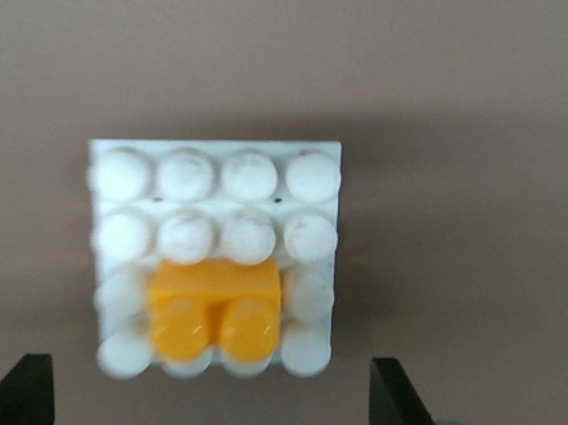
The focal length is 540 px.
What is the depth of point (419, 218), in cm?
30.2
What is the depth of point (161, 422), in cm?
32.3
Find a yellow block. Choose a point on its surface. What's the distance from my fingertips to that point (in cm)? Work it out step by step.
Where the fingertips would meet: pixel (214, 368), depth ~ 16.4 cm
Yellow block: pixel (220, 303), depth ~ 25.3 cm
Ahead = object depth - fingertip depth = 25.3 - 16.4 = 8.9 cm
Right of the fingertips ~ -0.3 cm
Down from the fingertips ~ 0.3 cm
Straight-line distance = sqrt(ahead**2 + right**2 + down**2) = sqrt(8.9**2 + (-0.3)**2 + 0.3**2) = 8.9 cm
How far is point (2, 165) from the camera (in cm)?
28.6
